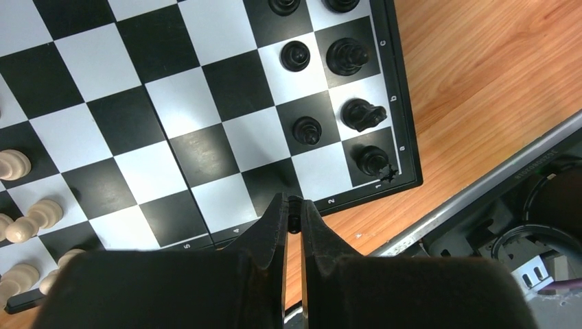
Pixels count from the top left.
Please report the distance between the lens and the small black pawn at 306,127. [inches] Approx. 6.5in.
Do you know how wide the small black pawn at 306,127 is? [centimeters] Approx. 1.6cm.
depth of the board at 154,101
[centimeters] Approx. 16.0cm.
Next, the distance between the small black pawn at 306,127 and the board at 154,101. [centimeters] Approx. 8.4cm.
